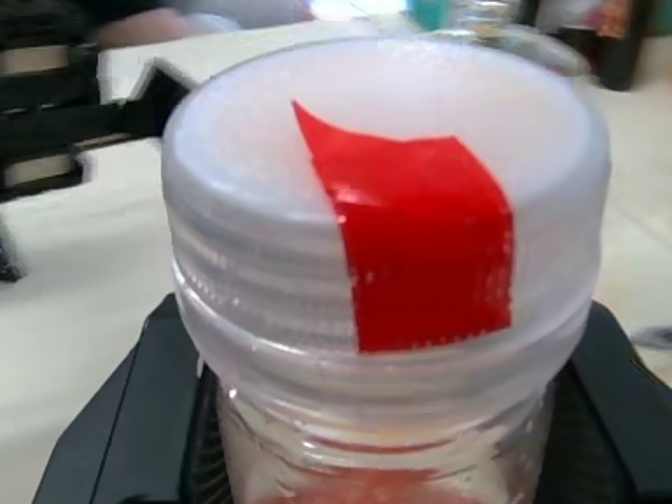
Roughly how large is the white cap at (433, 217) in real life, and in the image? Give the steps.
Physical size ~ 3.7 cm
Endpoints: (172, 227), (602, 211)
Size in the image = sqrt((602 - 172)**2 + (227 - 211)**2) = 430 px
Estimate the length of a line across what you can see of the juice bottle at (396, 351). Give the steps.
Physical size ~ 3.4 cm
Endpoints: (200, 351), (571, 351)
Size in the image = 571 - 200 = 371 px
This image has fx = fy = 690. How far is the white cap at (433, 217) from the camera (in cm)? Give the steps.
Distance = focal length * physical size / size in the image = 690 * 3.7 / 430 = 5.9 cm
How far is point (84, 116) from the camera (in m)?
0.205
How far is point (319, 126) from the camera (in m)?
0.062
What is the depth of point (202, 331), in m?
0.063
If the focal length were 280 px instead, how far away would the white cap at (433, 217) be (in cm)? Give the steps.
Distance = focal length * physical size / size in the image = 280 * 3.7 / 430 = 2.4 cm
